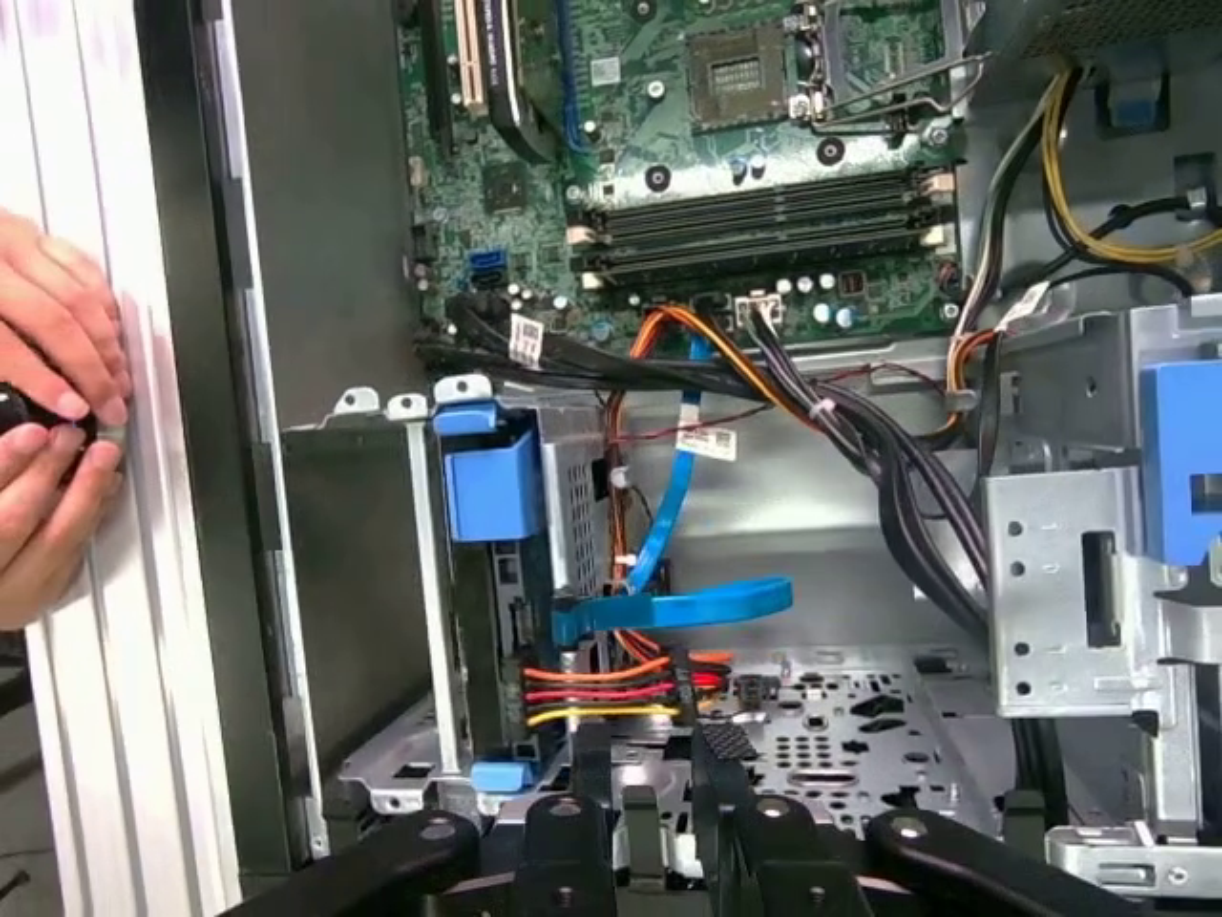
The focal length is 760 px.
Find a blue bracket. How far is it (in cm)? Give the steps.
Location: (1180, 434)
Edge pixels: (1180, 363), (1180, 564)
Span in the image = 564 − 363 = 201 px
Real span ≈ 4.5 cm
Distance = focal length × real span / span in the image = 760 × 4.5 / 201 = 17.0 cm
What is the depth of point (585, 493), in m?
0.261
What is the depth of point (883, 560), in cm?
34.8
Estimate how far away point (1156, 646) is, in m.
0.181
